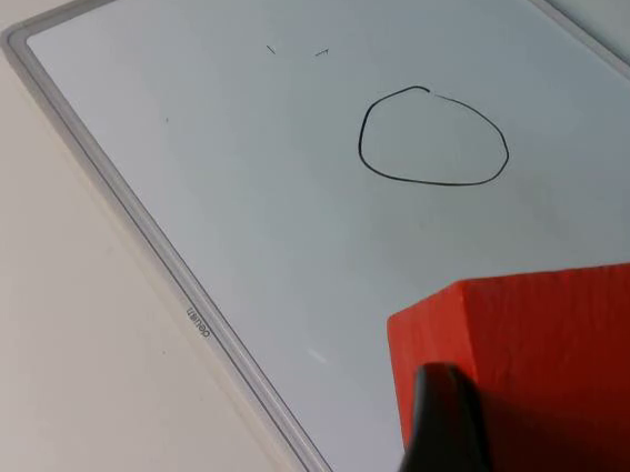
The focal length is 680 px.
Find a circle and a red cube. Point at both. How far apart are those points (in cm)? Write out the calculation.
Circle: pixel (433, 138), depth ≈ 49.3 cm
Red cube: pixel (567, 365), depth ≈ 11.4 cm
Offset across the image ≈ 8.4 cm
Depth offset = 49.3 - 11.4 = 37.9 cm
Straight-line distance = √(offset across the image² + depth offset²) = √(8.4² + 37.9²) = 38.8 cm
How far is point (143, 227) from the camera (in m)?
0.440
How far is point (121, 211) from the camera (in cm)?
44.5
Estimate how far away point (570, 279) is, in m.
0.116
